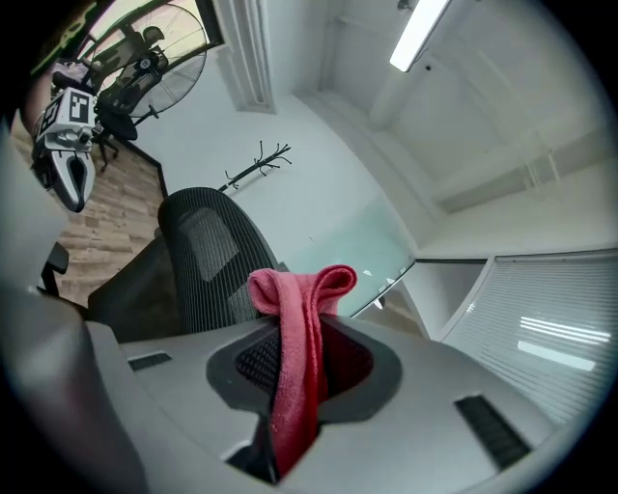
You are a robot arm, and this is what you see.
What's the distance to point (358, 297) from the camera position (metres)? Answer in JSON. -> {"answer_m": 1.463}
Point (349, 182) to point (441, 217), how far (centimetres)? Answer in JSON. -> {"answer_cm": 162.5}
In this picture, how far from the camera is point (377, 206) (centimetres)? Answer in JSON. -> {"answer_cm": 160.1}
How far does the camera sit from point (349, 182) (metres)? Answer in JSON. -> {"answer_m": 1.618}
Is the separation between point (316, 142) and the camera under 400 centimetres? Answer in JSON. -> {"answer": true}
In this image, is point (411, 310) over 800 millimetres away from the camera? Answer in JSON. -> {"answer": true}
